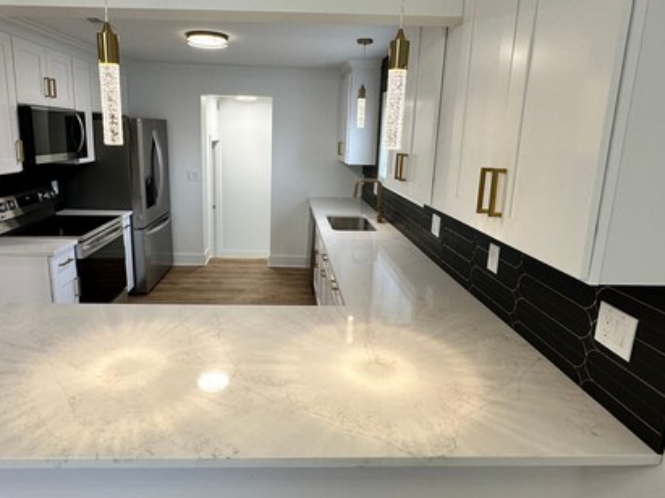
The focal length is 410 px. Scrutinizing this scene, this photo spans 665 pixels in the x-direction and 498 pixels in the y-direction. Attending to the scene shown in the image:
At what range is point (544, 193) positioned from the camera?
1017 millimetres

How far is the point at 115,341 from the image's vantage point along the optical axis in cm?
142

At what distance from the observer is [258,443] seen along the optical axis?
1.01m

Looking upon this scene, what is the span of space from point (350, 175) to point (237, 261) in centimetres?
191

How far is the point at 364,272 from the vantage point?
7.79 ft

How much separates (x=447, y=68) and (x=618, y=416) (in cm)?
126

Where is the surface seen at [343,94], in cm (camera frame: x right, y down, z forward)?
(10, -164, 418)

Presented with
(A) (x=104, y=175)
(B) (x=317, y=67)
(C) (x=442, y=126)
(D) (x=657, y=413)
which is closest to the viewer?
(D) (x=657, y=413)

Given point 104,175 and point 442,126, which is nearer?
point 442,126

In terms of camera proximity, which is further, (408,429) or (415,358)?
(415,358)

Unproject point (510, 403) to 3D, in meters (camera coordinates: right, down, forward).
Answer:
(0.49, 0.43, 1.23)

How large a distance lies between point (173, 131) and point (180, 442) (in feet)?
14.3

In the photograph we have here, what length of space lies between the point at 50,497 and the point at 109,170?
326cm

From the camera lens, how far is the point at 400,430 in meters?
1.09

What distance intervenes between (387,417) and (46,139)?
3.14 metres

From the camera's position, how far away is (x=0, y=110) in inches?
97.2

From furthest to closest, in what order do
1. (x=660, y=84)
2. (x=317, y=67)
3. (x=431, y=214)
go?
(x=317, y=67)
(x=431, y=214)
(x=660, y=84)

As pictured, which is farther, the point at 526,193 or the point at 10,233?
the point at 10,233

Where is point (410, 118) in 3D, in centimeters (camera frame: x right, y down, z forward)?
(38, -67, 206)

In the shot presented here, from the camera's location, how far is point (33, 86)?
2.76 metres

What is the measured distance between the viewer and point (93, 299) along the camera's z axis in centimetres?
322

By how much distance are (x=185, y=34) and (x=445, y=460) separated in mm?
3370

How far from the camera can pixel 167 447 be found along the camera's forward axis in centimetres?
98
